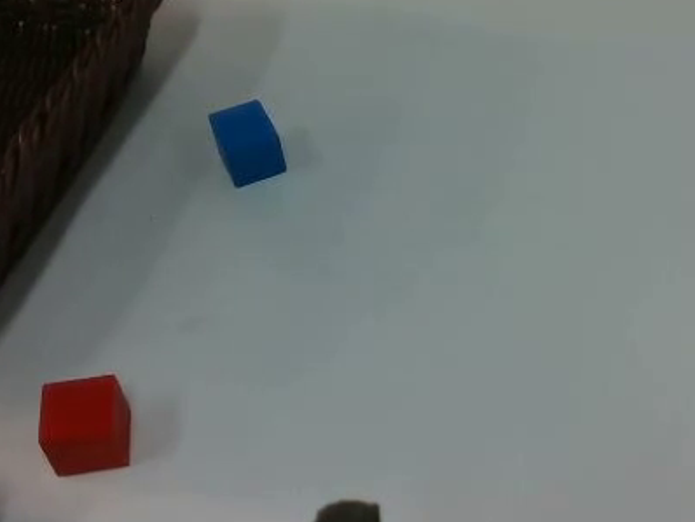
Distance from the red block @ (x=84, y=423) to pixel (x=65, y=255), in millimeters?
roughly 127 mm
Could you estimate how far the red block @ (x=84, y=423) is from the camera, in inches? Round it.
roughly 17 in
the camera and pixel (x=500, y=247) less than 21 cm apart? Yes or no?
no
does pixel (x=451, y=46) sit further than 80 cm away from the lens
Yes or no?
no
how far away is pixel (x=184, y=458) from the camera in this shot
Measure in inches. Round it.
roughly 18 in
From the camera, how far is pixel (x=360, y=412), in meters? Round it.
roughly 0.46 m
